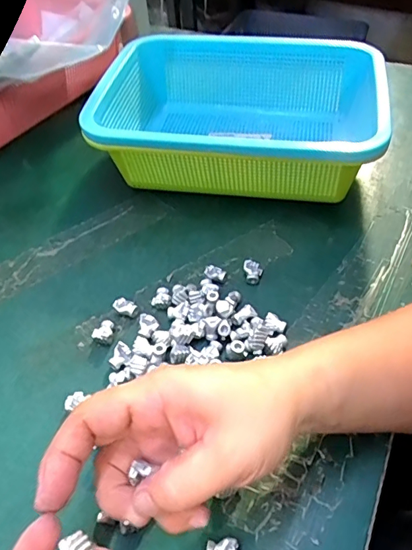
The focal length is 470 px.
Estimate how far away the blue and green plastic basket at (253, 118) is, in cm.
46.6
